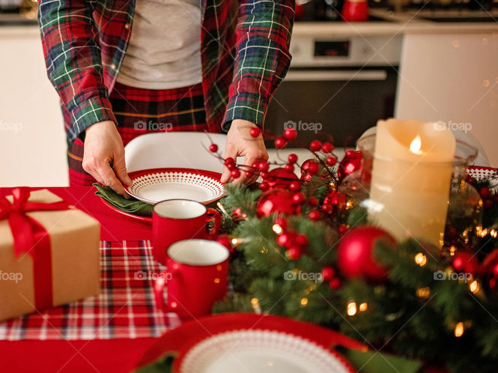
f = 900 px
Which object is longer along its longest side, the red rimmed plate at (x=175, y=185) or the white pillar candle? red rimmed plate
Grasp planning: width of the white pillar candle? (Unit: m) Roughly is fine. 0.1
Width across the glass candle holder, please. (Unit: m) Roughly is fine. 0.2
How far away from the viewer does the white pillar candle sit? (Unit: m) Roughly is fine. 1.2
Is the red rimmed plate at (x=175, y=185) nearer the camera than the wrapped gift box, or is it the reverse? wrapped gift box
